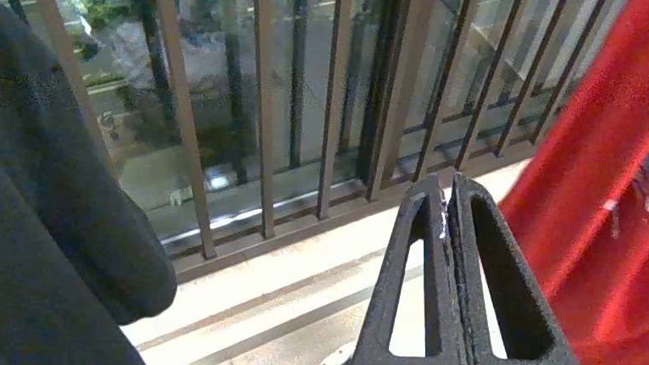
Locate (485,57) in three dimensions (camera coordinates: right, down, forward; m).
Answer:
(0.326, -0.254, 1.093)

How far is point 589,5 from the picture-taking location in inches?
42.22

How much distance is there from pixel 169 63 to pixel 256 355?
728mm

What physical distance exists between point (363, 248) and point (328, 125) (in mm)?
323

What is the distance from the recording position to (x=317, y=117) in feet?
3.36

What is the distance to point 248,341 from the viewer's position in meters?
1.24

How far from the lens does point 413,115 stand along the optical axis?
3.675ft

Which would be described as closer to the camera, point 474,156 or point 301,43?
point 301,43

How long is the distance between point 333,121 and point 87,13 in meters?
0.45

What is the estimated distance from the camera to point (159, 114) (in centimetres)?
86.9

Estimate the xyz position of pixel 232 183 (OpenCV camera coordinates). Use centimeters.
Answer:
(-16.8, 0.3, 106.4)

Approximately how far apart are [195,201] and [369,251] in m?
0.40

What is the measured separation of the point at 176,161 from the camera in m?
0.95

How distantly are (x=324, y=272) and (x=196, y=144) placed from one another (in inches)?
16.38

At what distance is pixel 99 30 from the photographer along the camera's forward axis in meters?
0.72

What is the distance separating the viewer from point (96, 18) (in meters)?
0.71

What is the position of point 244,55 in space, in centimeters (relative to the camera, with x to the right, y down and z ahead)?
(-11.5, -18.7, 84.9)

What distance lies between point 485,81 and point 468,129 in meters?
0.12

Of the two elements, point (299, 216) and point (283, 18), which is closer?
point (283, 18)

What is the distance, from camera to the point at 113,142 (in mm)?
870

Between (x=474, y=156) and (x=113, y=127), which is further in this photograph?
(x=474, y=156)
